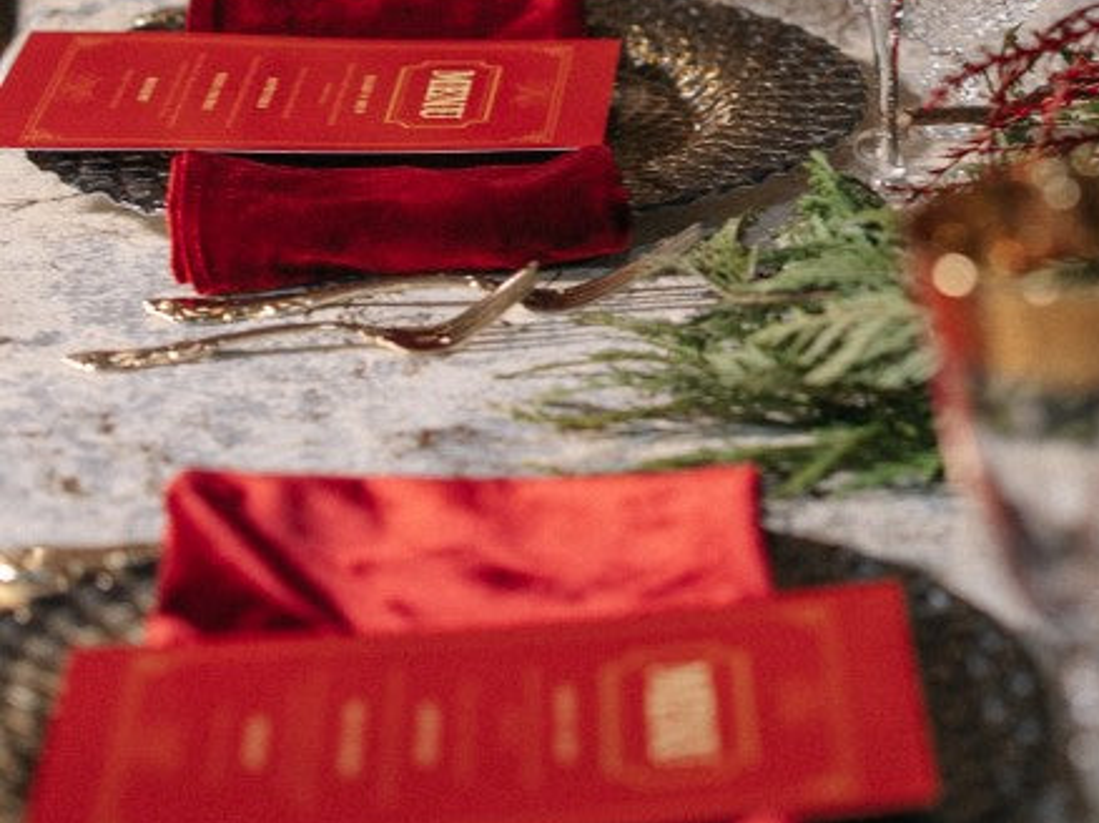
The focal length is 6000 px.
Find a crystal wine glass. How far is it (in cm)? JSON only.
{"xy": [1095, 395], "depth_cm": 147.8}
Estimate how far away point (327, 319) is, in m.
1.91
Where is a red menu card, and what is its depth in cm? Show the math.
Pixel: (485, 733)
Edge pixels: (38, 776), (919, 698)
Size in pixels = √((919 − 38)² + (776 − 698)²) = 884 px
Real size ≈ 23.6 cm
Depth = focal length × real size / size in pixels = 6000 × 23.6 / 884 = 160.2 cm
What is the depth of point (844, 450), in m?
1.79
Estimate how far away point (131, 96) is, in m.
2.05
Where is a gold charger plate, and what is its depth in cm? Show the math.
Pixel: (663, 106)
Edge pixels: (33, 164), (856, 84)
Size in pixels = √((856 − 33)² + (164 − 84)²) = 827 px
Real size ≈ 28.7 cm
Depth = focal length × real size / size in pixels = 6000 × 28.7 / 827 = 208.2 cm
